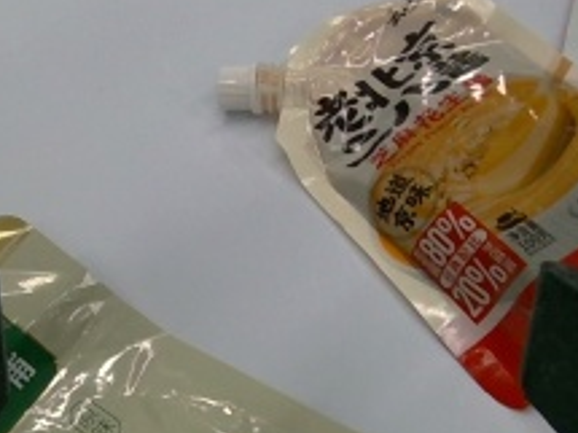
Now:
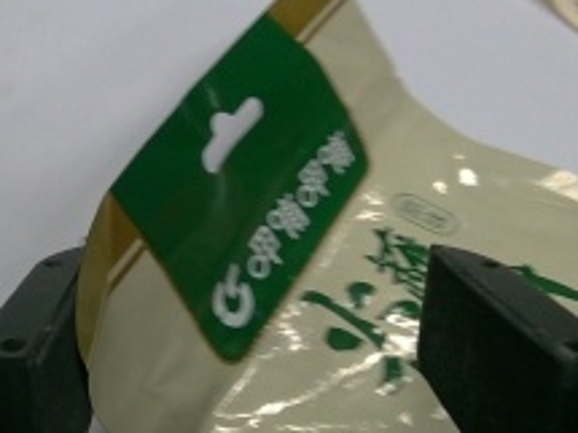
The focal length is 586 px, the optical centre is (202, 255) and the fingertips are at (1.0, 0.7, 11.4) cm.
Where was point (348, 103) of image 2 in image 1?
[30, 324]
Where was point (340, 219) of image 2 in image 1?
[14, 432]
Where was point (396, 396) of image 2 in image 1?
out of view
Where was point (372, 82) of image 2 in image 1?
[70, 293]
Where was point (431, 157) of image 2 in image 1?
[123, 357]
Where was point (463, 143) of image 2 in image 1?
[156, 342]
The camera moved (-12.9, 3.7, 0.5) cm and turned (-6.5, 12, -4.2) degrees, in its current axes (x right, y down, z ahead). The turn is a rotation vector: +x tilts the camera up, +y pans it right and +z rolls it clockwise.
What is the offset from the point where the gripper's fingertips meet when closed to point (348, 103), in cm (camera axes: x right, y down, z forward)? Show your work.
Match in image 1: (30, 324)
Lens distortion: small
With the camera's turn undone = (30, 324) rotated by (6.5, -12, 4.2) degrees = (-115, 242)
Disparity in x = -115 - 348 = -463 px
Pixels from centre = -115 - 202 = -317 px
Depth = (focal length * move right - pixels from centre * move ahead) / disparity = (586 * (-12.9) - (-317) * 0.5) / (-463) = (-7559.4 - (-158.5)) / (-463) = -7400.9 / (-463) = 16.0 cm
Right of the camera = (x - centre x) * depth / focal length = (348 - 202) * 16.0 / 586 = 4.0 cm
Down from the camera = (y - centre y) * depth / focal length = (103 - 255) * 16.0 / 586 = -4.2 cm
From the fingertips = (right, down, depth) - fingertips = (4.0, -4.2, 16.0) - (1.0, 0.7, 11.4) = (3.0, -4.9, 4.6) cm
Between the fingers? no
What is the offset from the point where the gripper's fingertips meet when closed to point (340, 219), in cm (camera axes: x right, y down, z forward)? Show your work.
Match in image 1: (14, 432)
Lens distortion: small
With the camera's turn undone = (14, 432) rotated by (6.5, -12, 4.2) degrees = (-137, 355)
Disparity in x = -137 - 340 = -477 px
Pixels from centre = -137 - 202 = -339 px
Depth = (focal length * move right - pixels from centre * move ahead) / disparity = (586 * (-12.9) - (-339) * 0.5) / (-477) = (-7559.4 - (-169.5)) / (-477) = -7389.9 / (-477) = 15.5 cm
Right of the camera = (x - centre x) * depth / focal length = (340 - 202) * 15.5 / 586 = 3.7 cm
Down from the camera = (y - centre y) * depth / focal length = (219 - 255) * 15.5 / 586 = -1.0 cm
From the fingertips = (right, down, depth) - fingertips = (3.7, -1.0, 15.5) - (1.0, 0.7, 11.4) = (2.7, -1.7, 4.1) cm
Between the fingers? no
